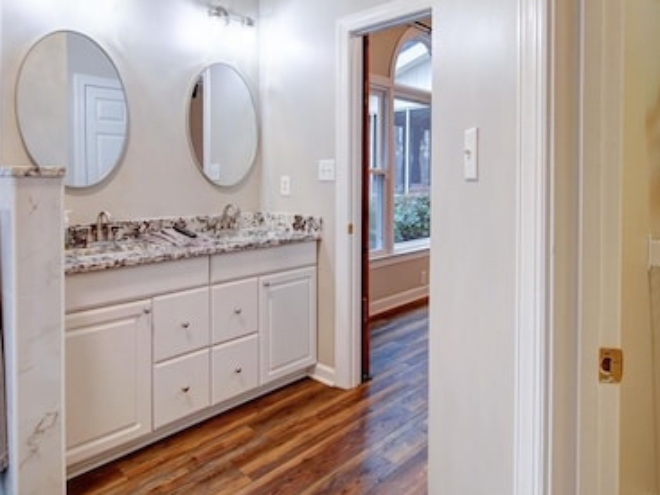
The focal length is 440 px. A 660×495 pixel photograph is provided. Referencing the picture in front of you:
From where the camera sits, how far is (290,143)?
2760 mm

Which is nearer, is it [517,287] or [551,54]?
[551,54]

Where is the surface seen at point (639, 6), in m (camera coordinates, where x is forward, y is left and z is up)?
(1.18, -0.84, 0.66)

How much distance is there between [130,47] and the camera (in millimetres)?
2214

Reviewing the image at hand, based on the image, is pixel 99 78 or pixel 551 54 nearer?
pixel 551 54

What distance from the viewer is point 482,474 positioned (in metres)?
1.12

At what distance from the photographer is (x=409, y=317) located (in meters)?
4.01

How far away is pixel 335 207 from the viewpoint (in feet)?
8.51

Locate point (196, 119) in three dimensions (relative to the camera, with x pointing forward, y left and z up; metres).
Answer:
(2.56, 0.83, 0.79)

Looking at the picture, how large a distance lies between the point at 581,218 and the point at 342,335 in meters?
2.06

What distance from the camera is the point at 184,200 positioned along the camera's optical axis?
102 inches

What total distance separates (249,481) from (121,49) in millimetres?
2166

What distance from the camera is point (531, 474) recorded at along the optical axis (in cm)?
84

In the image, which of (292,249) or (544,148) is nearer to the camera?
(544,148)

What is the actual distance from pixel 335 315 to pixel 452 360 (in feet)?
4.63

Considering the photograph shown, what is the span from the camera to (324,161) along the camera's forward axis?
102 inches

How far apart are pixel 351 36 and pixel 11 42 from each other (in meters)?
1.71

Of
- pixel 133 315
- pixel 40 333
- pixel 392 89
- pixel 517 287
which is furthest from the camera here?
pixel 392 89

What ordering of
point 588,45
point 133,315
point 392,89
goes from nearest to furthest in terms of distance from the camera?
point 588,45 → point 133,315 → point 392,89

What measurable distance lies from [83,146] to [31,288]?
100 cm

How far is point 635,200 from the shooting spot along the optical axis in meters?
1.26

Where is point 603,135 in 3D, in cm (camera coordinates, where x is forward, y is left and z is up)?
(69, -42, 18)

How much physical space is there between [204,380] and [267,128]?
1.60 meters
